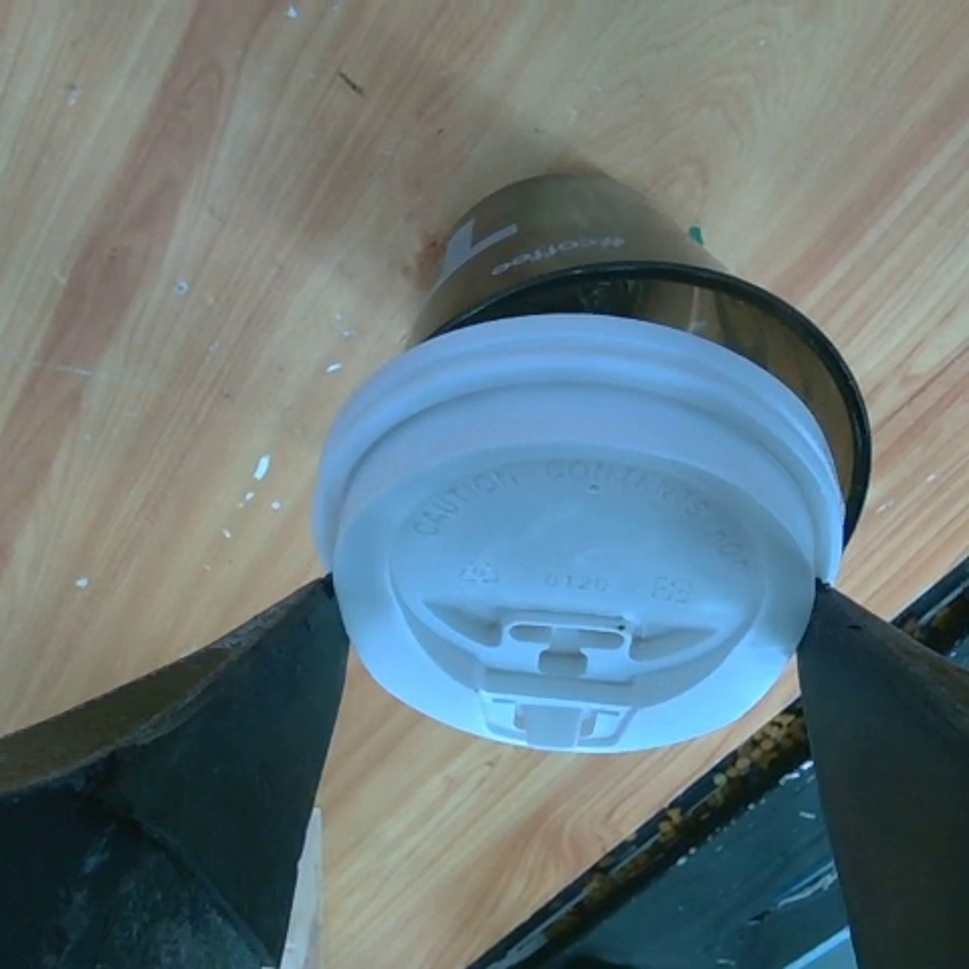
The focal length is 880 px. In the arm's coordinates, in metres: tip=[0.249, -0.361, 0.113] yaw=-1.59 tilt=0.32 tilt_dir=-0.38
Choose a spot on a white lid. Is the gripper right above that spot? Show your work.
White lid: pixel (582, 535)
Spot straight below the gripper: (572, 594)
Gap right in the picture ≈ 0.000 m
Gap up in the picture ≈ 0.021 m
Picture right, in the arm's axes = (cos(yaw), sin(yaw)) = (cos(-1.59), sin(-1.59)) = (-0.019, -1.000)
Picture up, in the arm's axes = (-sin(yaw), cos(yaw)) = (1.000, -0.019)
Move = gap right * picture right + gap up * picture up = 0.000 * (-0.019, -1.000) + 0.021 * (1.000, -0.019) = (0.021, 0.000) m
Goal = tip + move = (0.249, -0.361) + (0.021, 0.000) = (0.270, -0.361) m
Distance to move = sqrt(0.021^2 + 0.000^2) = 0.021 m
Lined up (within 0.02 m)? 0.021 >= 0.02, so no
